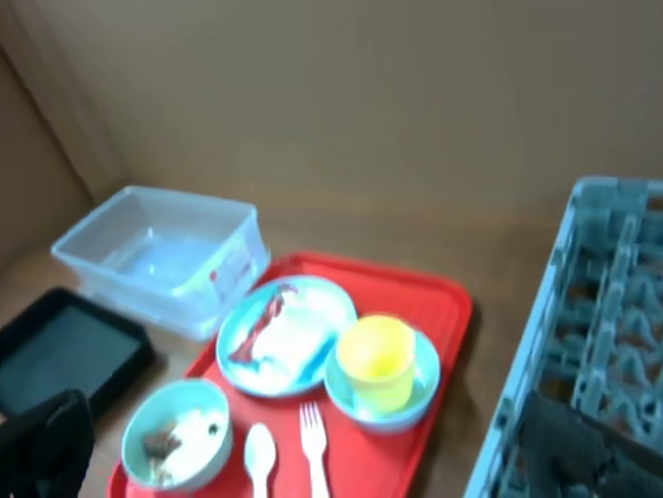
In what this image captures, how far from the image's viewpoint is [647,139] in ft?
1.726

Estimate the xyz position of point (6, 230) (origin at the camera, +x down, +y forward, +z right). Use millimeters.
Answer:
(-38, 862, -658)

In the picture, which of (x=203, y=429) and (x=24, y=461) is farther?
(x=203, y=429)

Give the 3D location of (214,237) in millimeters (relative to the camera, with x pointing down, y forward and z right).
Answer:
(-20, 750, -199)

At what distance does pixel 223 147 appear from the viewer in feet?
2.819

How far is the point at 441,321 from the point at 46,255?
774 mm

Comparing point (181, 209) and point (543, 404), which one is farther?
point (181, 209)

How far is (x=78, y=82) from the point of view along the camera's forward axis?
92.1 centimetres

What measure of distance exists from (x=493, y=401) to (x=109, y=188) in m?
0.960

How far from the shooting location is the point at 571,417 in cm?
8.1

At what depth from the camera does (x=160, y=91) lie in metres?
0.831

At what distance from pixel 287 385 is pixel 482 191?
396 millimetres

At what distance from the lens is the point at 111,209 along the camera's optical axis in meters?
0.760

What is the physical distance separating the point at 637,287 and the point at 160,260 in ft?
2.236

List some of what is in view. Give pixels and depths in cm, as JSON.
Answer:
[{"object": "black tray", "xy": [55, 352], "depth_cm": 64.9}]

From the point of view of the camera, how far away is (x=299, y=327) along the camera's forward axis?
1.935 ft

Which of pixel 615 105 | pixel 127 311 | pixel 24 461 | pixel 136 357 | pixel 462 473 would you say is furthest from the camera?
pixel 127 311

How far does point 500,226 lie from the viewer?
65.8 cm
